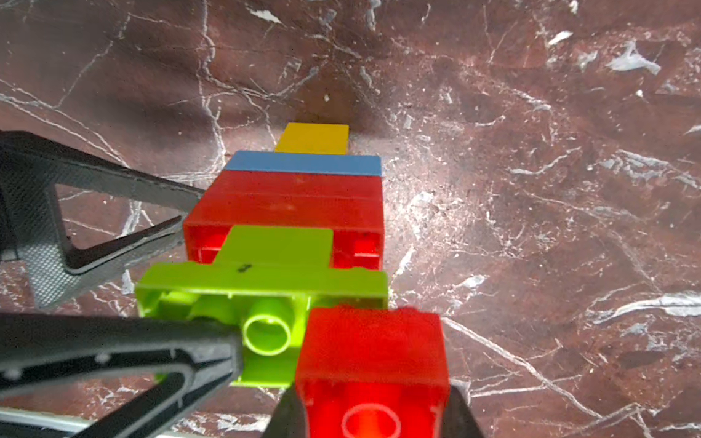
[INFO] est. distance the point at <487, 99> to the small red brick at <373, 349>: 15.4 cm
[INFO] the small red brick at <373, 349> observed depth: 9.6 cm
[INFO] the point at <93, 333> vs the point at <536, 100> farther: the point at <536, 100>
[INFO] measured distance the point at <244, 79> to the point at <69, 331>: 14.6 cm
[INFO] the point at <370, 398> depth: 9.5 cm
[INFO] estimated depth of the point at <138, 102>: 22.1 cm
[INFO] the point at <487, 99> depth from viewpoint: 20.6 cm
[INFO] depth margin the point at <244, 79> over the point at <69, 331>: 11.5 cm
